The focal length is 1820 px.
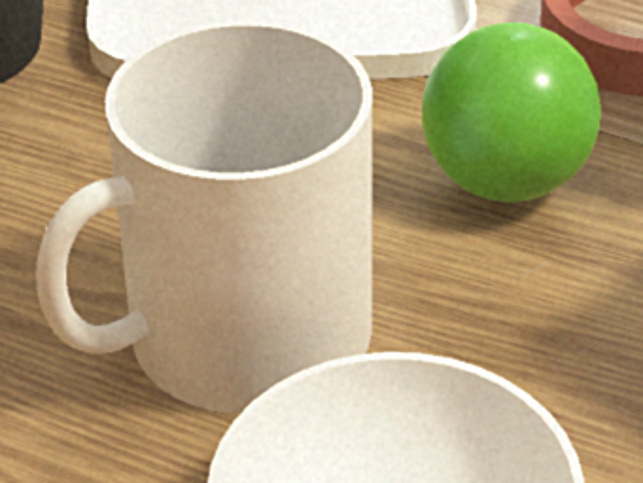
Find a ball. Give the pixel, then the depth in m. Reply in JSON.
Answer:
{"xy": [511, 112], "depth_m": 0.703}

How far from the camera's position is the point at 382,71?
817 mm

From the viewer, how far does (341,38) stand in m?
0.84

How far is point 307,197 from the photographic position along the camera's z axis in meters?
0.61

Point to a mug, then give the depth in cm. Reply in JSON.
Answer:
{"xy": [231, 241], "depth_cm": 61.2}

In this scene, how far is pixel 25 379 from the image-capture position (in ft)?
2.24

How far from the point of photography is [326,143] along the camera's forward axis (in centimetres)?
68.1
